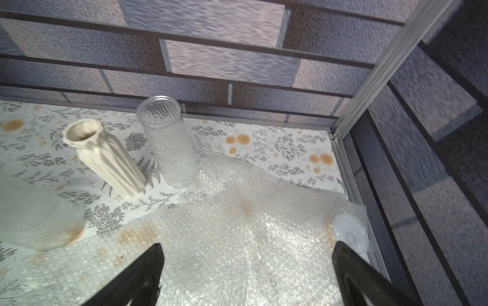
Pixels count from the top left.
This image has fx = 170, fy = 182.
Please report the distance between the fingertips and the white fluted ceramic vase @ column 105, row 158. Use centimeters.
31.2 centimeters.
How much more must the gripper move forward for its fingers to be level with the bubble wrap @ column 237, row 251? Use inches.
6.9 inches.
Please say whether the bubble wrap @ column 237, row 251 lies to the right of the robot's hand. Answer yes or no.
No.
